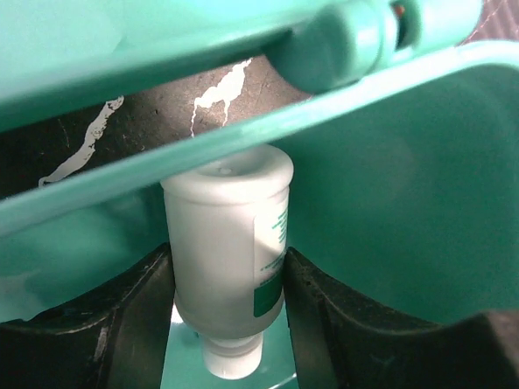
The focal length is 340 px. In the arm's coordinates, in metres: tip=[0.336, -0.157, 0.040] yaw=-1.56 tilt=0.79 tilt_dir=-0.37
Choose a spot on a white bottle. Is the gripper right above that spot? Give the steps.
White bottle: pixel (226, 205)
Spot straight below the gripper: (228, 255)
Gap right in the image ≈ -0.016 m
Gap up in the image ≈ 0.028 m
Image right, in the arm's axes = (cos(yaw), sin(yaw)) = (cos(-1.56), sin(-1.56)) = (0.011, -1.000)
Image up, in the arm's axes = (-sin(yaw), cos(yaw)) = (1.000, 0.011)
Move = gap right * image right + gap up * image up = -0.016 * (0.011, -1.000) + 0.028 * (1.000, 0.011) = (0.028, 0.016) m
Target = tip + move = (0.336, -0.157) + (0.028, 0.016) = (0.364, -0.141) m
Distance to move = sqrt(0.028^2 + 0.016^2) = 0.032 m
Lined up (within 0.02 m)? 0.032 >= 0.02, so no
